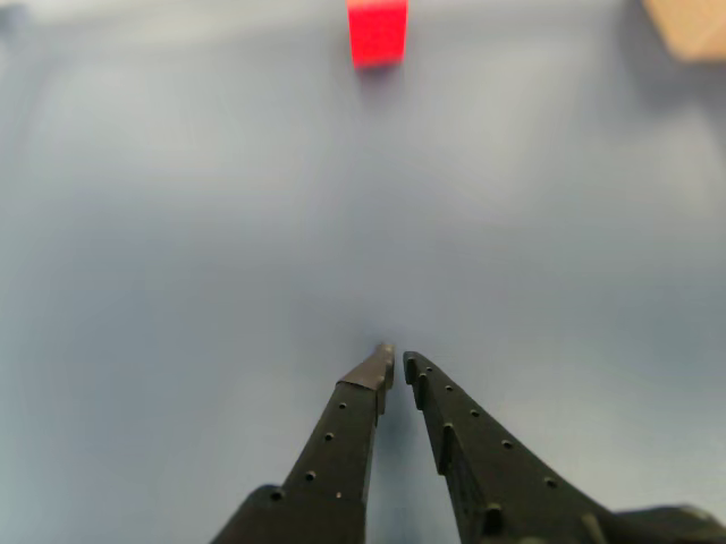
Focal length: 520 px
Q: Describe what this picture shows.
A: Two dark gripper fingers point across a smooth grey surface towards a red block, with part of a tan object in the top right corner.
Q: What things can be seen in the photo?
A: Gripper fingers, a red block, a tan object, a grey surface
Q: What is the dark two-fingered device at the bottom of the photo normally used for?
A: It is used for grasping and holding objects so they can be picked up and moved.
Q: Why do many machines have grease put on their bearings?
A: Grease reduces friction and wear between the moving parts.
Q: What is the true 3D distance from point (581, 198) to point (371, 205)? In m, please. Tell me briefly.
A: 0.072 meters or so.
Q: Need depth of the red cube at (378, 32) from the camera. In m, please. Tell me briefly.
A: Roughly 0.161 meters from the viewpoint.
